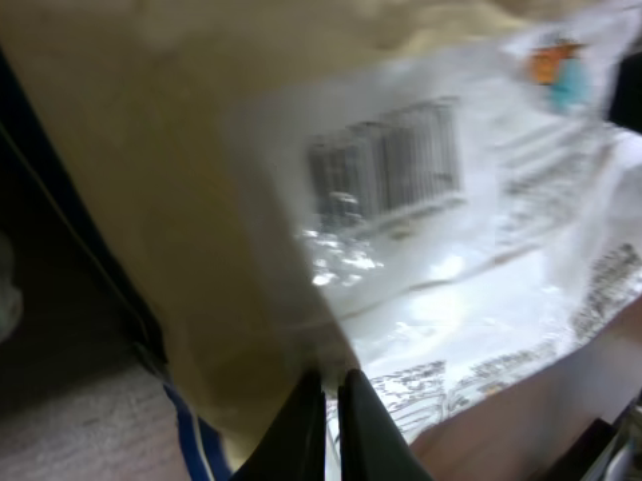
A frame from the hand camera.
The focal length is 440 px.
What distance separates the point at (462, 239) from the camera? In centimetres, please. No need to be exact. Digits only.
15

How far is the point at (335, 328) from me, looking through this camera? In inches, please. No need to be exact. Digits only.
5

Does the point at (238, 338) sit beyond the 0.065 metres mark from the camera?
Yes.

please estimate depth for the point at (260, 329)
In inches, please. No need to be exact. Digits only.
4

